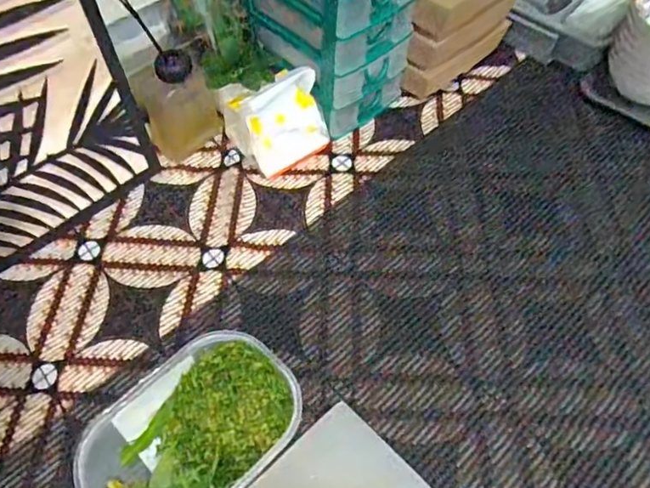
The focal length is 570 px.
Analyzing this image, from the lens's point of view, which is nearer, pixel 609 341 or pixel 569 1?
pixel 609 341

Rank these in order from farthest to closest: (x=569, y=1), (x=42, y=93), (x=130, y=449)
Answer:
(x=569, y=1)
(x=42, y=93)
(x=130, y=449)

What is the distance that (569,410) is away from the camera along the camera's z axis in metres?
0.54

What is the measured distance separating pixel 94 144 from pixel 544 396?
0.55 metres

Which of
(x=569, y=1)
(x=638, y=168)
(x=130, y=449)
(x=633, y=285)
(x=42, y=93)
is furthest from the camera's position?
(x=569, y=1)

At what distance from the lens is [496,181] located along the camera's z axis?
28.75 inches

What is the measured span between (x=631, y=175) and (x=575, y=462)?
382 mm

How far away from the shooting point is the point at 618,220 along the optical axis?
68.4 centimetres

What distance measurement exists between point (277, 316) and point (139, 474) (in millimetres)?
200

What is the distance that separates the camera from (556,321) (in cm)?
60.7

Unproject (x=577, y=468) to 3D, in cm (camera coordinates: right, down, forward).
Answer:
(21.9, 19.6, 51.1)

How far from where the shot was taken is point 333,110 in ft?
2.44

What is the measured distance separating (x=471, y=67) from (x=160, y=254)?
52.6 cm

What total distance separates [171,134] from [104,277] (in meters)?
0.21

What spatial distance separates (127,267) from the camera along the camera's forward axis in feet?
2.11

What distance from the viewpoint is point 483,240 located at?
66.8cm

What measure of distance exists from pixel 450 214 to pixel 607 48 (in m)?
0.36

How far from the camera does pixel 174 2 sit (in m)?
0.68

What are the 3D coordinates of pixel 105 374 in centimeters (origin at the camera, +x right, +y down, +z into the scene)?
(-22.1, 13.2, 56.0)

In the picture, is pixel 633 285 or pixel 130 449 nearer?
pixel 130 449

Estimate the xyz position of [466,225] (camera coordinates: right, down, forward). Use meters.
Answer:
(0.165, -0.021, 0.677)

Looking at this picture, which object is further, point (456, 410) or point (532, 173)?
point (532, 173)

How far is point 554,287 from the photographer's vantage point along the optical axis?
0.63 m
